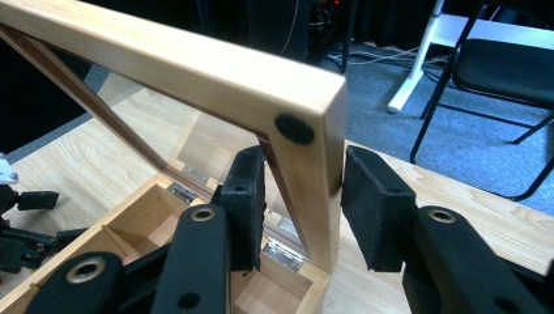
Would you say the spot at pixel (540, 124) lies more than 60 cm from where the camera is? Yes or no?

Yes

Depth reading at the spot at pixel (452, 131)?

138.7 cm

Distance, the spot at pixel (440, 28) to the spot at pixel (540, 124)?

70.6 cm

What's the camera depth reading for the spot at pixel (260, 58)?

7.1 cm

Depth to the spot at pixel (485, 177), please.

118.9 cm

